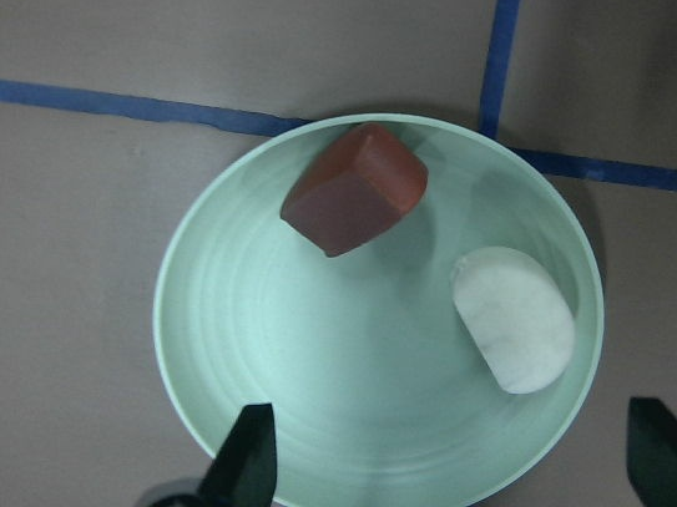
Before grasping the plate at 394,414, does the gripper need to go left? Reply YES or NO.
YES
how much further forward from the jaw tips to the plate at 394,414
~0.125 metres
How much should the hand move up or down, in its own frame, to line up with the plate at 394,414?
0.060 metres down
